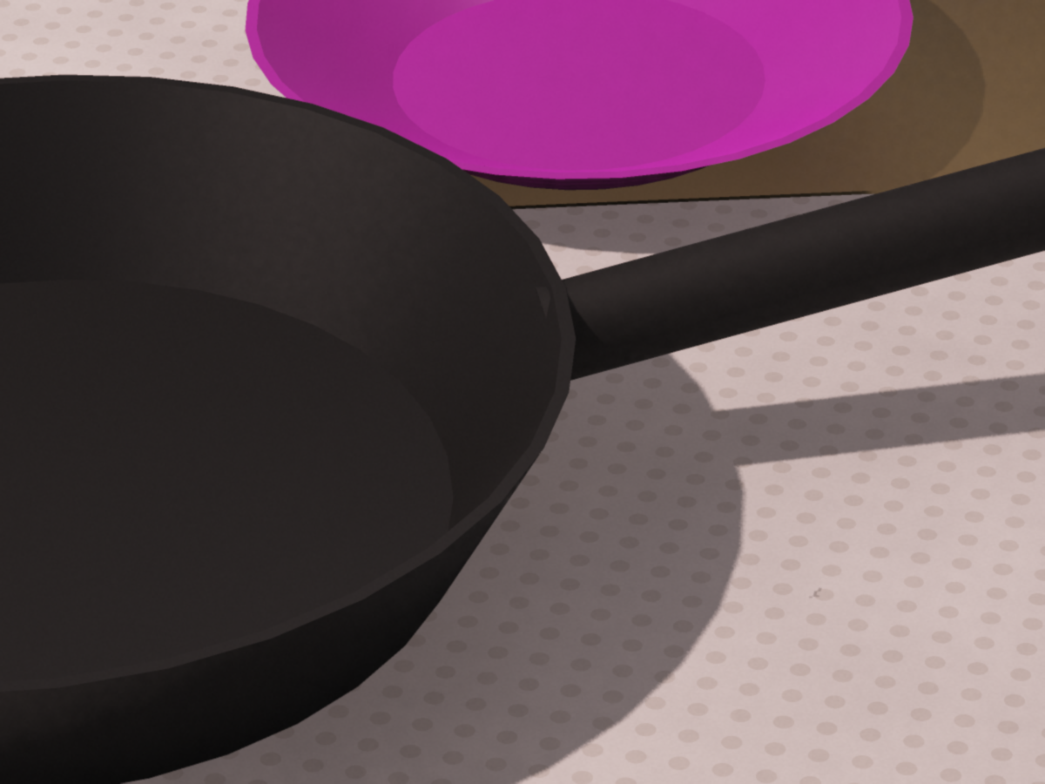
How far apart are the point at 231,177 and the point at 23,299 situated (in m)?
0.06

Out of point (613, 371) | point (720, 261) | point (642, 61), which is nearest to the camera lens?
point (720, 261)

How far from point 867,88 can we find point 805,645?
198mm

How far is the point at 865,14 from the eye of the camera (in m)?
0.99

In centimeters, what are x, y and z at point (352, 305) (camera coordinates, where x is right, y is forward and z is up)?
(-4.0, 88.7, 2.0)

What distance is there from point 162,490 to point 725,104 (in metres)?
0.21

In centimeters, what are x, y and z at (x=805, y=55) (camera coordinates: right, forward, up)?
(7.3, 98.8, 8.7)

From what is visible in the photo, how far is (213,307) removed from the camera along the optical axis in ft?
2.96

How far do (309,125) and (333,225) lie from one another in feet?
0.08

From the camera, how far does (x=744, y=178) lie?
95.4 centimetres

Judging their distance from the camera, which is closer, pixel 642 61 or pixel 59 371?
pixel 59 371

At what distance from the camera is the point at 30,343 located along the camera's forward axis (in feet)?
2.92

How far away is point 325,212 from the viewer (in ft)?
2.93

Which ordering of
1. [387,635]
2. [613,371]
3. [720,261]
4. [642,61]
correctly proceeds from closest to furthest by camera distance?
[387,635] < [720,261] < [613,371] < [642,61]

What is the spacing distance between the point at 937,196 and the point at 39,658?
218mm

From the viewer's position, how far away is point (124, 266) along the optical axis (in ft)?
2.99

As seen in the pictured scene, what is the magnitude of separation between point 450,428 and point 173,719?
0.439ft

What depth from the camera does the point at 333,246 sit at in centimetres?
89.2

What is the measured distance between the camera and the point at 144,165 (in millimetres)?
909

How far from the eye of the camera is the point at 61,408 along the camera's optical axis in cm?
86.6

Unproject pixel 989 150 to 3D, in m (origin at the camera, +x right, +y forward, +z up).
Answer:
(0.118, 0.964, 0.061)

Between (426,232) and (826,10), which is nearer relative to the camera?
(426,232)
